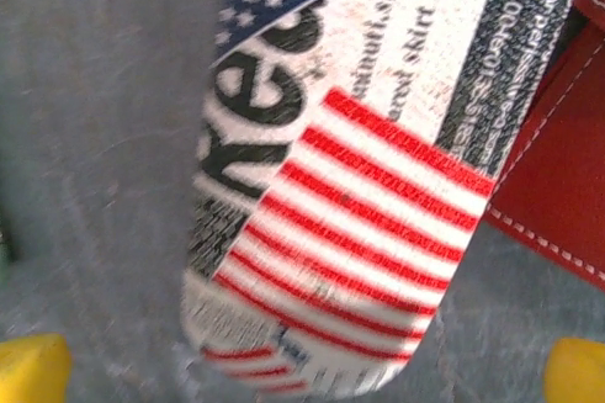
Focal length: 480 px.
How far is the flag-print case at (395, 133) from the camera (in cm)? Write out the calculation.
True span: about 5.8 cm
Opposite edges: (204, 105), (509, 150)
Span in the image = sqrt((509 - 204)^2 + (150 - 105)^2) = 308 px
Depth = focal length * true span / span in the image = 480 * 5.8 / 308 = 9.0 cm
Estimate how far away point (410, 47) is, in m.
0.081
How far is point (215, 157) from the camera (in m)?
0.095
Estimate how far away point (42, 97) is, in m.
0.144
